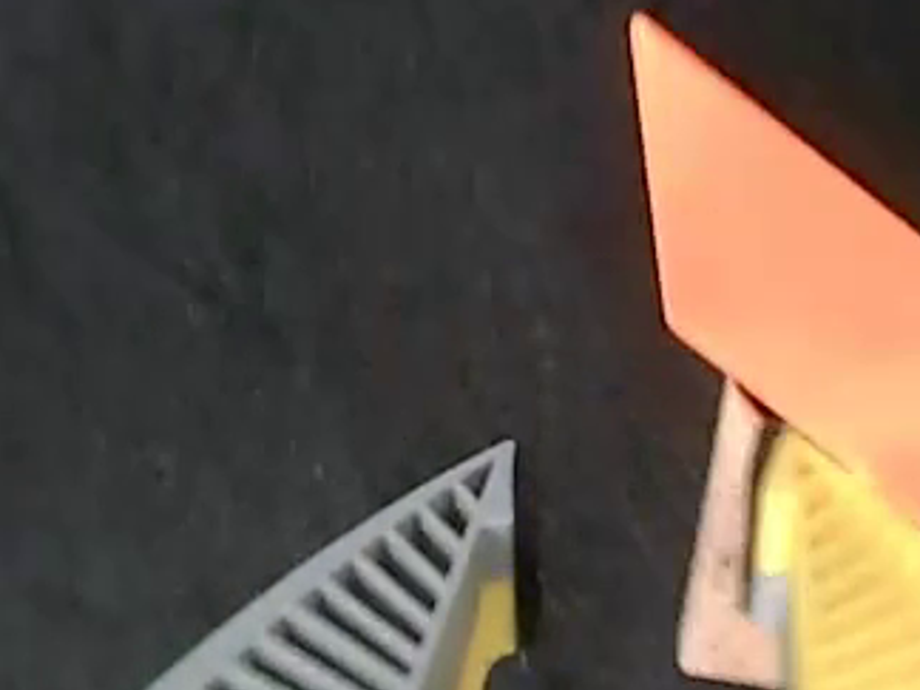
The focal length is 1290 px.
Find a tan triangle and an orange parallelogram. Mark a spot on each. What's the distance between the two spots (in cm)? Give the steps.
Tan triangle: pixel (728, 577), depth ≈ 14.7 cm
Orange parallelogram: pixel (830, 299), depth ≈ 14.1 cm
Gap across the image ≈ 3.3 cm
Depth gap = 14.7 − 14.1 = 0.6 cm
Total distance = √(gap across the image² + depth gap²) = √(3.3² + 0.6²) = 3.4 cm
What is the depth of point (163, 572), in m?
0.163
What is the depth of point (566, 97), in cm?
14.8
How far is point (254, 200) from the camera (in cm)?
15.4
